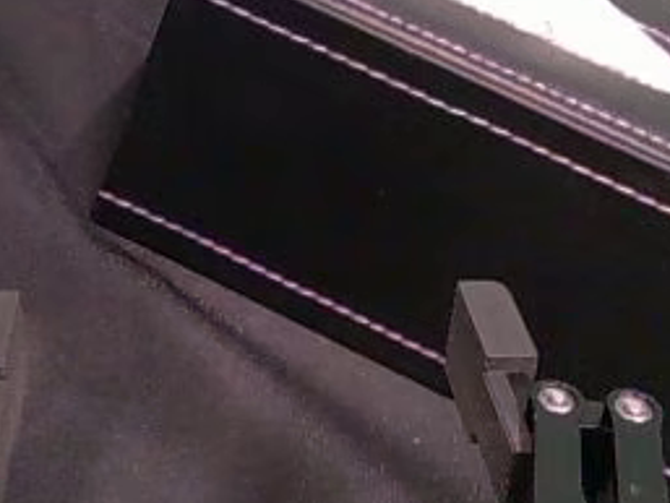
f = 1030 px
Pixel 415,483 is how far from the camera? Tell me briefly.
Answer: It's roughly 0.279 meters from the lens.
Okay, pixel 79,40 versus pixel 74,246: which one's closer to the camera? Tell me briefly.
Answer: The nearer one is pixel 74,246.
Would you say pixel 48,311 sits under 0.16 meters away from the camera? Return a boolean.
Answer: false
